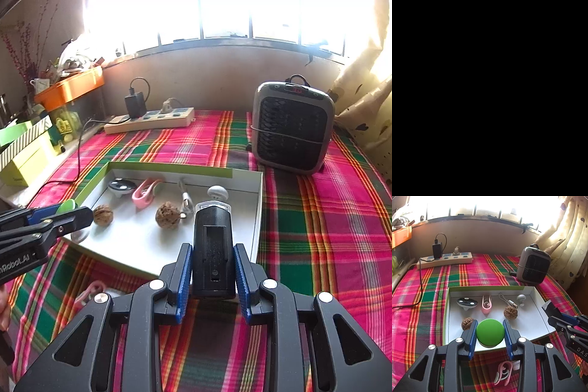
Q1. How far does the spot at pixel (102, 198) lie from the point of view of this shot? Roughly is fine.
A1. The camera is 0.27 metres from the spot at pixel (102, 198).

Q2. How far does the plaid cloth near (348, 241) lie from the point of view of this shot? Roughly is fine.
A2. The camera is 0.17 metres from the plaid cloth near (348, 241).

Q3. How far does the grey heater near (292, 128) lie from the point of view of this shot? Roughly is fine.
A3. The camera is 0.21 metres from the grey heater near (292, 128).

Q4. How far does the spot at pixel (303, 98) lie from the point of view of this shot? Roughly is fine.
A4. The camera is 0.18 metres from the spot at pixel (303, 98).

Q5. How far does the spot at pixel (111, 96) lie from the point of view of this shot? Roughly is fine.
A5. The camera is 0.58 metres from the spot at pixel (111, 96).

Q6. How far does the spot at pixel (229, 349) lie from the point of view of this shot? Roughly is fine.
A6. The camera is 0.12 metres from the spot at pixel (229, 349).

